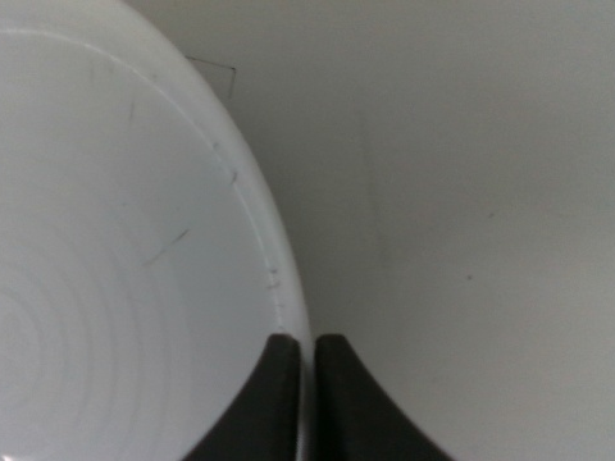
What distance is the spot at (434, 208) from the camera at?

13.8 centimetres

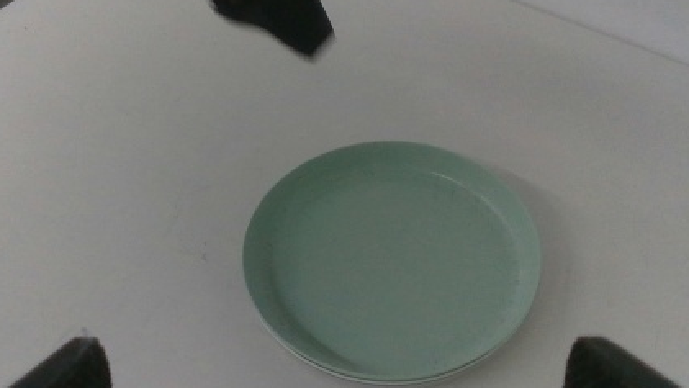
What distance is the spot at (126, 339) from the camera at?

46.2 centimetres

